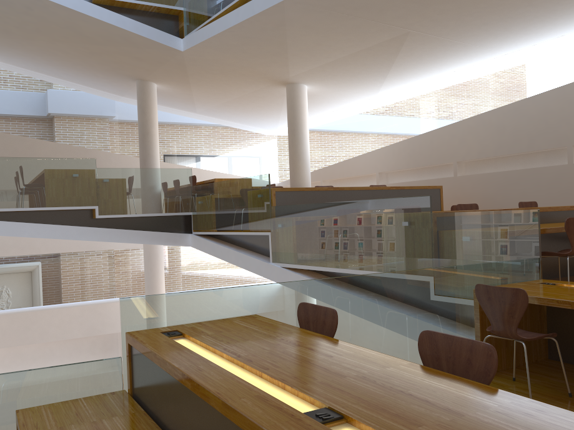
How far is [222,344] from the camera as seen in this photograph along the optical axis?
252cm

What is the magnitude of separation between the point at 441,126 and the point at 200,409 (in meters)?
9.22

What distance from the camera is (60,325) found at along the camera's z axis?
12757 millimetres

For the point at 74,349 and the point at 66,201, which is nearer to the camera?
the point at 66,201

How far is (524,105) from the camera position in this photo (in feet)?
28.2

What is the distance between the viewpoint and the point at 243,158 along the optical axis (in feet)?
50.5

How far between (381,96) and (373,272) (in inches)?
261

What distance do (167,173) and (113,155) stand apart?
4549 mm

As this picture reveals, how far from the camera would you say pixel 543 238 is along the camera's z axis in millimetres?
5941

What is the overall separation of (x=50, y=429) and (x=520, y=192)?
7.97 m

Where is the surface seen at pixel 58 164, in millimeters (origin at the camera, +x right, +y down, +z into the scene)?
(-3562, -788, 8645)

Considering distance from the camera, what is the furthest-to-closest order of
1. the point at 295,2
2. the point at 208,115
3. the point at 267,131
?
the point at 267,131 > the point at 208,115 > the point at 295,2

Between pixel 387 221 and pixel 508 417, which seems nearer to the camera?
pixel 508 417

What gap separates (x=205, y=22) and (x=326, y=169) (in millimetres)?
5410

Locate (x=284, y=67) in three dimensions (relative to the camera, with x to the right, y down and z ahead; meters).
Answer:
(-0.04, -2.69, 10.06)

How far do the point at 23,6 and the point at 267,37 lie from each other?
4.09 m

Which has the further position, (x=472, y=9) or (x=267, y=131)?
(x=267, y=131)

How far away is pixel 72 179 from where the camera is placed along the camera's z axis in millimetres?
8745

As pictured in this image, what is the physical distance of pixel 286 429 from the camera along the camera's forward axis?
1480 mm

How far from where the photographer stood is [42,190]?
28.0 feet

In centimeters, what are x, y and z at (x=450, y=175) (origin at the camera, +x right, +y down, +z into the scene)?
(304, -73, 1027)

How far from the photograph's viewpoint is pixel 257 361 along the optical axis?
7.22ft

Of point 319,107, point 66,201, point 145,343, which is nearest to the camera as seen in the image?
point 145,343
